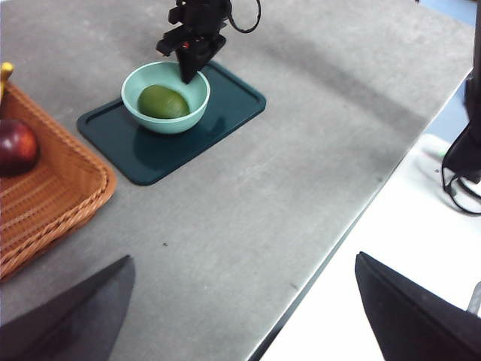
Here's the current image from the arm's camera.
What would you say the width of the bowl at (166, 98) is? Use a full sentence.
The breadth of the bowl at (166, 98) is about 4.8in.
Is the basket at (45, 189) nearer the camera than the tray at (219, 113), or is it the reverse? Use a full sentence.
Measured from the camera, the closer of the basket at (45, 189) and the tray at (219, 113) is the basket.
